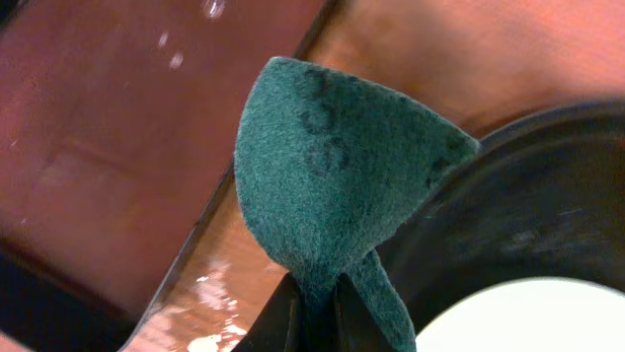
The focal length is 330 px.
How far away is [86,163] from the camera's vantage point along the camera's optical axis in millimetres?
187

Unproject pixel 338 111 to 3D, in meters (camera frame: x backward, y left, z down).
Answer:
(-0.090, -0.007, -0.018)

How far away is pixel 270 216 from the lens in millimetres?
89

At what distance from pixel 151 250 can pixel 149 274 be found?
0.51 inches

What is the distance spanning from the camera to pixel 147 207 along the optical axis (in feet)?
0.603

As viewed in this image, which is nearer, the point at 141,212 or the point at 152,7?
the point at 141,212

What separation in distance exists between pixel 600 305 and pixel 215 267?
0.695ft

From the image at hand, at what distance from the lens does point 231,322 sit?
176 mm

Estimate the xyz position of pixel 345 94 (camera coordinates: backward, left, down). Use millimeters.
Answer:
(-91, -9, -22)

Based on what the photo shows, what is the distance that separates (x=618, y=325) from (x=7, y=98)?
0.366 m

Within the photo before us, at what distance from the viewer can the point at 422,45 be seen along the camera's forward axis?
0.205 m

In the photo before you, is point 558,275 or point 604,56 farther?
point 604,56

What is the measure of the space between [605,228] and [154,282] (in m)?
0.254

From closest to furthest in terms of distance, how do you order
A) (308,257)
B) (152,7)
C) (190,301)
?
(308,257), (190,301), (152,7)

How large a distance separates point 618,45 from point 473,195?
143 mm

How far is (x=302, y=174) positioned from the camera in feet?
0.286

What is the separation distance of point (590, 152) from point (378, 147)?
17.6 cm

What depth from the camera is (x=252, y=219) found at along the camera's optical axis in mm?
91

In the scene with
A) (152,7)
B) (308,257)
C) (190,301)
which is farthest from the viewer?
(152,7)

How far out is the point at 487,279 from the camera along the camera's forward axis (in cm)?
17.9

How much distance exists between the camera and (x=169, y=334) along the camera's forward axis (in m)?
0.175

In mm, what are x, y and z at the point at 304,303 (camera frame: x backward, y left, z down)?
(-82, 2, 32)

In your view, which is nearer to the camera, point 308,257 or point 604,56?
point 308,257
